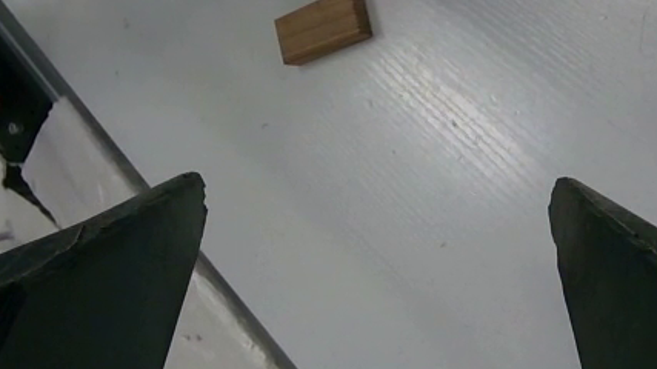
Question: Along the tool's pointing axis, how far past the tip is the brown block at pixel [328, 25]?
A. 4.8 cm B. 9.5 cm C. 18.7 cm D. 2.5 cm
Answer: C.

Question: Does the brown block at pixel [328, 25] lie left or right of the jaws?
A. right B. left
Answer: B.

